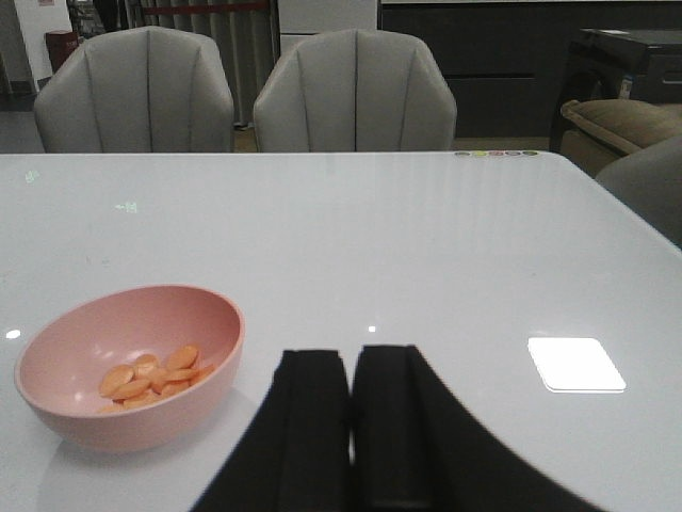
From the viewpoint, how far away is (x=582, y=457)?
0.312 meters

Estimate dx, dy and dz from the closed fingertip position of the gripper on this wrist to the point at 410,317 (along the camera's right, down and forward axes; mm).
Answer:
(59, 31, 327)

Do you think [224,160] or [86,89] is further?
[86,89]

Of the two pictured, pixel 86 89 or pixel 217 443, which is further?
pixel 86 89

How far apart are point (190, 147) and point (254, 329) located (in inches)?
37.78

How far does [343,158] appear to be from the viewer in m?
0.854

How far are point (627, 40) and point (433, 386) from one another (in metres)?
1.741

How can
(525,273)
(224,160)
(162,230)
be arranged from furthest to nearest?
(224,160) > (162,230) > (525,273)

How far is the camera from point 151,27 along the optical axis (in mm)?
1312

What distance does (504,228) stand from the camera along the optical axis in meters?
0.598

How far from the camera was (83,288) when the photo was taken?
1.630ft

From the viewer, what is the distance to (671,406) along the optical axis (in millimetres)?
347

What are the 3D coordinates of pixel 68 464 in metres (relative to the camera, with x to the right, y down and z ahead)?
(-0.158, 0.130, 0.311)

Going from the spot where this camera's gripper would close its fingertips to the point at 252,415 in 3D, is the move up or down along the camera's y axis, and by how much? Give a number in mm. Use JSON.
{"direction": "down", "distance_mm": 79}

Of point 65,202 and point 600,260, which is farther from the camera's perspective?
point 65,202

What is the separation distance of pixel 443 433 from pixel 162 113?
134.5 centimetres

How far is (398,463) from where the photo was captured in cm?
7.6

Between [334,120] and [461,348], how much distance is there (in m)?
0.927

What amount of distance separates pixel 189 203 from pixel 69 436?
44.0 centimetres

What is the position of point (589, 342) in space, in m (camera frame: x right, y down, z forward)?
(0.195, 0.077, 0.409)

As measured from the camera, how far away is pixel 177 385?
344mm

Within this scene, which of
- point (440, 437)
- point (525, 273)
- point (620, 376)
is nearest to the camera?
point (440, 437)

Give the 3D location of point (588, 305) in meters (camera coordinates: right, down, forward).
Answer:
(0.217, 0.054, 0.457)

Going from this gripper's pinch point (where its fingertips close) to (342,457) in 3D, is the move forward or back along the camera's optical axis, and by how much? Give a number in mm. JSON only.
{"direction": "back", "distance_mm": 40}

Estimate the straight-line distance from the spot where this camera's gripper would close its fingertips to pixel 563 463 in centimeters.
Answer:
24.8

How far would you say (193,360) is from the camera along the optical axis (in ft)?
1.199

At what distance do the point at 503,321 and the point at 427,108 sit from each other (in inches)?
31.67
